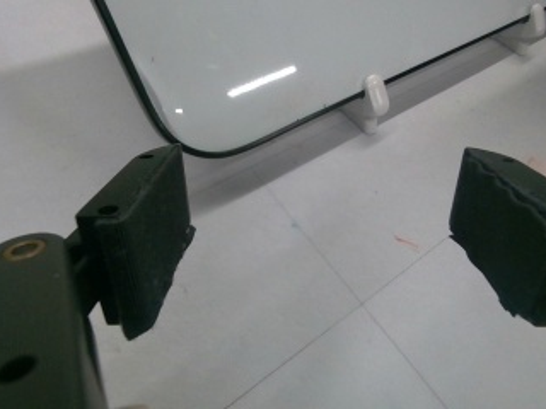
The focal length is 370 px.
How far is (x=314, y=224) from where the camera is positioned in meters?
0.19

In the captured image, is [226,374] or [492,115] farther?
[492,115]

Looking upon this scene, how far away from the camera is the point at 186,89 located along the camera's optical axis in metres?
0.16

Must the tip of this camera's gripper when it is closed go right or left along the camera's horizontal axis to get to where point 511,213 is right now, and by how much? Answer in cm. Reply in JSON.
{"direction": "right", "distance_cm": 4.1}

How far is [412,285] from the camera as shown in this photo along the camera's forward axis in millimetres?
171

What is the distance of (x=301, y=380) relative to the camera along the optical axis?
0.15 m

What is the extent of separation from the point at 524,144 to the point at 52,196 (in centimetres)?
27.6

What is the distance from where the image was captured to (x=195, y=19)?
155 mm

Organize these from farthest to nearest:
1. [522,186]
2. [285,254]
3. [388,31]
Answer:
[388,31], [285,254], [522,186]

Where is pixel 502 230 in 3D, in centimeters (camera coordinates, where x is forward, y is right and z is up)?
(8.2, 5.3, -0.6)

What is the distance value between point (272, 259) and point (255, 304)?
0.074 feet

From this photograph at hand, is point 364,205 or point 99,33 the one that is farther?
point 99,33

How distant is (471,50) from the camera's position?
28.1 cm

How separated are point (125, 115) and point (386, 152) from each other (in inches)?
6.07

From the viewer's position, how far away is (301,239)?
0.595ft

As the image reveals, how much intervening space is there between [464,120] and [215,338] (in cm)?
20.4

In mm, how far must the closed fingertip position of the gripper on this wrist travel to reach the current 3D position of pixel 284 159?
104

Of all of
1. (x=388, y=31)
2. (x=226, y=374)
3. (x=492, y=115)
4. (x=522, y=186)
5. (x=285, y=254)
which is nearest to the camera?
(x=522, y=186)

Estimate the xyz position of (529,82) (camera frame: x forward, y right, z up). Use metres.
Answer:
(0.264, 0.193, 0.092)

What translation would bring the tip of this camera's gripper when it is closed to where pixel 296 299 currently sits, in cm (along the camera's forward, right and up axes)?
(5.8, -0.2, -4.7)

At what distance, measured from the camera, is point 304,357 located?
151 millimetres

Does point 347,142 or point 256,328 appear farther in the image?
point 347,142

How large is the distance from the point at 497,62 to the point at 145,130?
0.860ft

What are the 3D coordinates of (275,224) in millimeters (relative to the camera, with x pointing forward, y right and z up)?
(186, 2, -10)

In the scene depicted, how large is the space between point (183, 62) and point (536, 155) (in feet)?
0.71

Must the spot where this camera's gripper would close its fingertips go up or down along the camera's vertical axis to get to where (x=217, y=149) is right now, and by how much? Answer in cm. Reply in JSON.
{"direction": "up", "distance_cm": 2.1}

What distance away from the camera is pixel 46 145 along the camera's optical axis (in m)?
0.20
